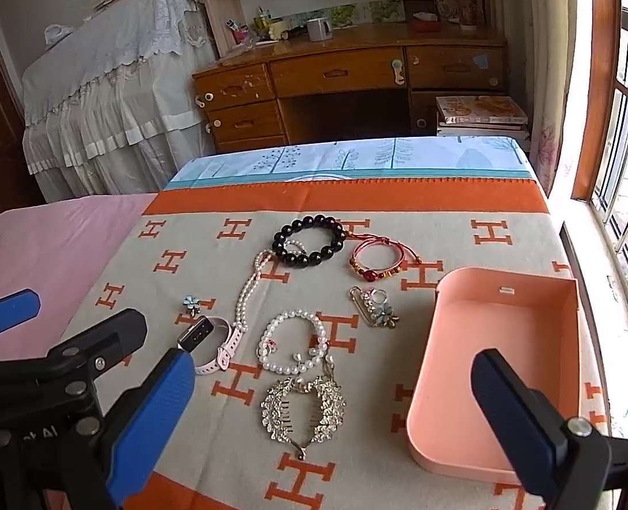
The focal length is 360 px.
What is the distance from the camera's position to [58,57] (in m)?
1.432

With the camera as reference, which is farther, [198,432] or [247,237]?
[247,237]

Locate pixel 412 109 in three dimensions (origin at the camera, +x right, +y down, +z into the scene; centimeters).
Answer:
(34.2, -51.4, 113.8)

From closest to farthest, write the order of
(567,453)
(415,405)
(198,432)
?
(567,453) < (415,405) < (198,432)

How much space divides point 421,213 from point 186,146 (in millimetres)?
1302

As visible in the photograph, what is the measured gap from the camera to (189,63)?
132.8 centimetres

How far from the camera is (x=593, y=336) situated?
599 millimetres

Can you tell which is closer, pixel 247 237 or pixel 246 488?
pixel 246 488

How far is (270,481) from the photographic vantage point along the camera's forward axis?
0.806ft

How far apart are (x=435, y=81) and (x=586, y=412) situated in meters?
1.106

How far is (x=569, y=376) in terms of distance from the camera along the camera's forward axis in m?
0.216

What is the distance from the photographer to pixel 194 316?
0.398m

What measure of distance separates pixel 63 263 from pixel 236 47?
48.41 inches

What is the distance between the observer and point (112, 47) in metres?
1.277

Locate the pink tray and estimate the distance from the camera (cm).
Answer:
(552, 373), 24.3 cm

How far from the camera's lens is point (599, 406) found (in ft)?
0.683

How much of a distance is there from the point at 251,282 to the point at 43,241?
1.017 m

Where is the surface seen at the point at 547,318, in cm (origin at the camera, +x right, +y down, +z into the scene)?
(22.0, 6.1, 27.9)
